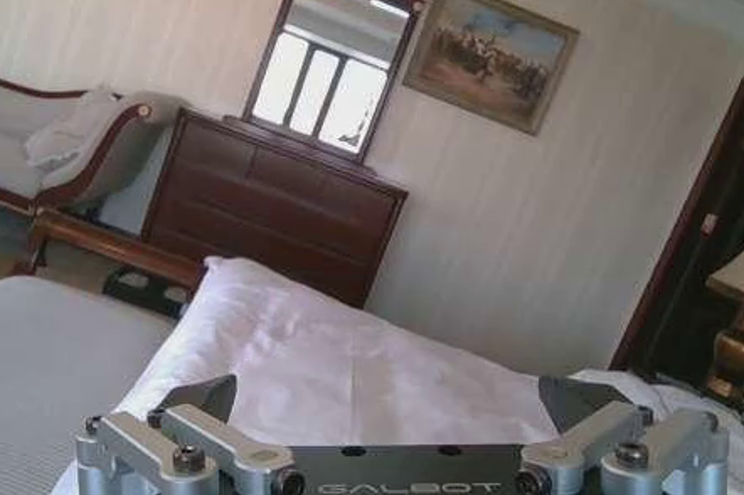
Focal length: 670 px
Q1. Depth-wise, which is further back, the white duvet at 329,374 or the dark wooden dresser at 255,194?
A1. It's the dark wooden dresser.

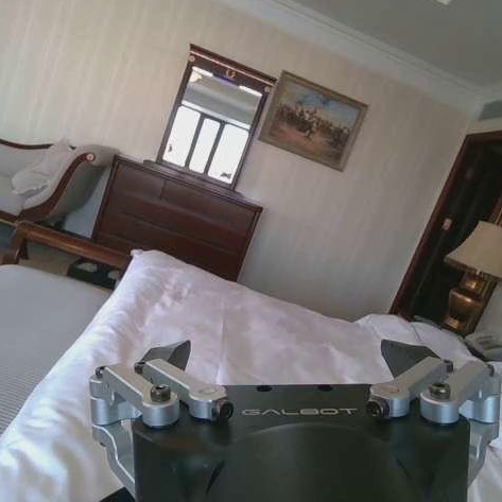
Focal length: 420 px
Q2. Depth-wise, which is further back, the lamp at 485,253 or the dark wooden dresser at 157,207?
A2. It's the dark wooden dresser.

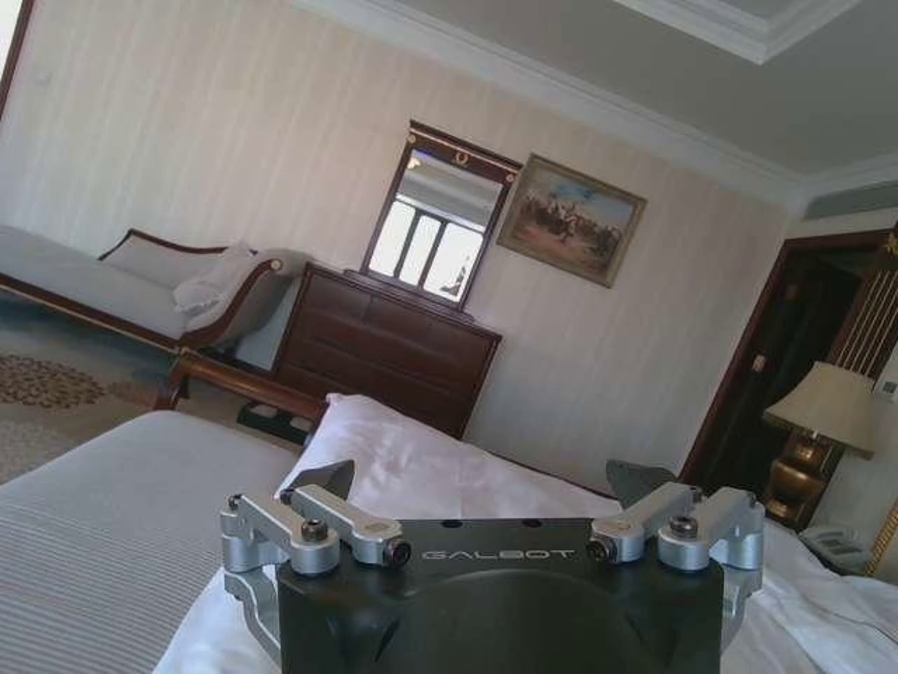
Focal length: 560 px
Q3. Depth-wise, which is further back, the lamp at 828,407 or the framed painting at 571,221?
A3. It's the framed painting.

